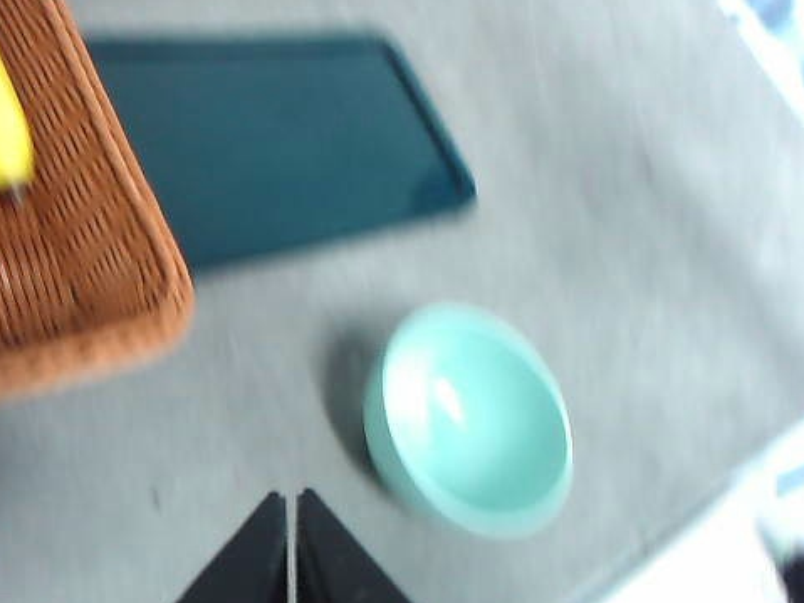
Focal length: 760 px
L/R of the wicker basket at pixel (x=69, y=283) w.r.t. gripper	left
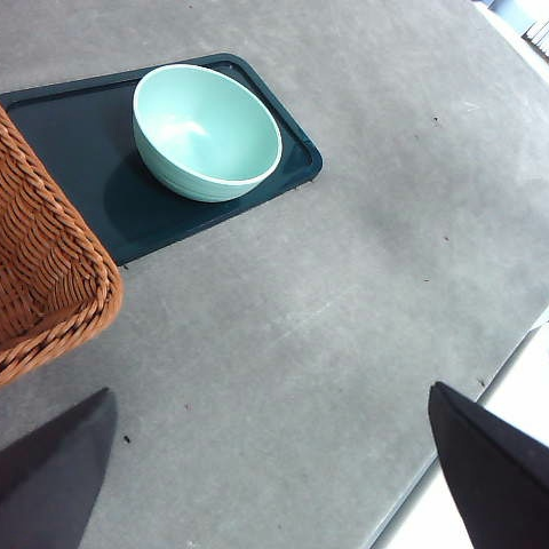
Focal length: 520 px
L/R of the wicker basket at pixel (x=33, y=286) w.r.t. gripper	left
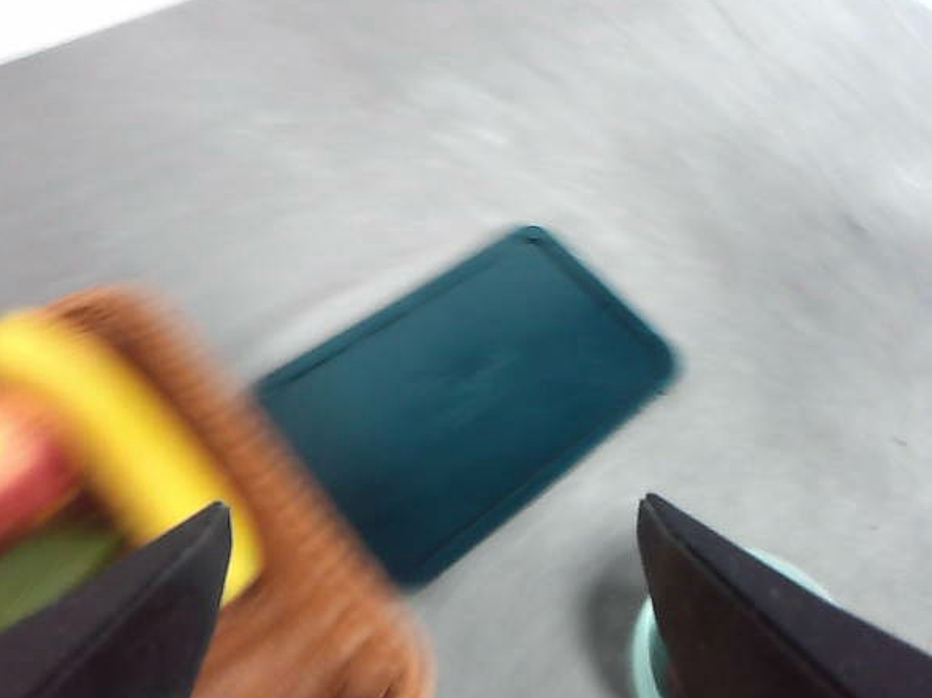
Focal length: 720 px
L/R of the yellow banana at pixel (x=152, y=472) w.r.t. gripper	left
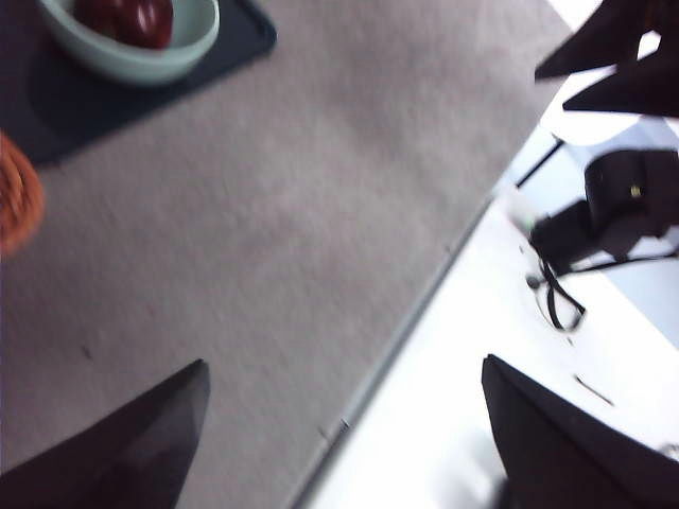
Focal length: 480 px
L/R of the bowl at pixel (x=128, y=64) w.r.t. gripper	left
